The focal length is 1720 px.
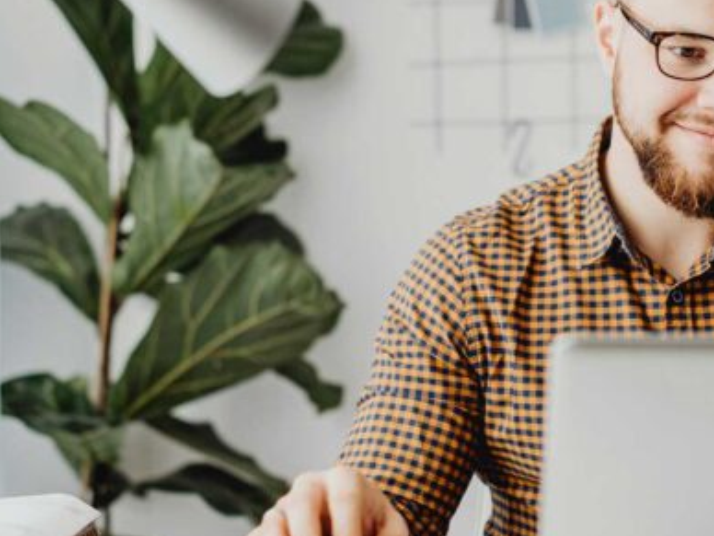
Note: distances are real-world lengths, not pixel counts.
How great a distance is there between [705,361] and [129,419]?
6.62 ft

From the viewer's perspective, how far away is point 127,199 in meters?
2.89

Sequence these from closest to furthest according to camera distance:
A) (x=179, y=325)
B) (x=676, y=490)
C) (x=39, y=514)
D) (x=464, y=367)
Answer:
(x=676, y=490), (x=39, y=514), (x=464, y=367), (x=179, y=325)

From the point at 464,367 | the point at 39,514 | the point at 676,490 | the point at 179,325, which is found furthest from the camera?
the point at 179,325

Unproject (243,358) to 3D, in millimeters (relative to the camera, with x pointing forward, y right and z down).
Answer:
(2820, -186, 148)

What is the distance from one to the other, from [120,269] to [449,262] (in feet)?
3.95

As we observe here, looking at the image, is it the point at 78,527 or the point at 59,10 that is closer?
the point at 78,527

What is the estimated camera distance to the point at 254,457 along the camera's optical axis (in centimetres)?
315

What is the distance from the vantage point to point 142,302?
315 cm

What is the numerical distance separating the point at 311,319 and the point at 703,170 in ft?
3.83

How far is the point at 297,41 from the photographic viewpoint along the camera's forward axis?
3017 millimetres

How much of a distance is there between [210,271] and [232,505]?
414 millimetres

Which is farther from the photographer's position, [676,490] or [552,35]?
[552,35]

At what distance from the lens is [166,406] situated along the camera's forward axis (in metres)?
2.85

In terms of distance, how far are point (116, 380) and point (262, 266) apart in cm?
31

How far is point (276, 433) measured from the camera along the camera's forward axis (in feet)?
10.4

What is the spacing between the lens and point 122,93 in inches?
112

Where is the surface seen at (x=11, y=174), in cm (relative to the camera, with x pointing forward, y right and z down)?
(318, -64, -17)

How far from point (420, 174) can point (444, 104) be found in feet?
0.44

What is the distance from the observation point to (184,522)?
10.5ft

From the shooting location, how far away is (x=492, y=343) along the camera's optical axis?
1.74 m

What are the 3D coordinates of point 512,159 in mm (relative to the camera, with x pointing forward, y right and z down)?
(3151, 284, -199)

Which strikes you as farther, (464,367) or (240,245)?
(240,245)
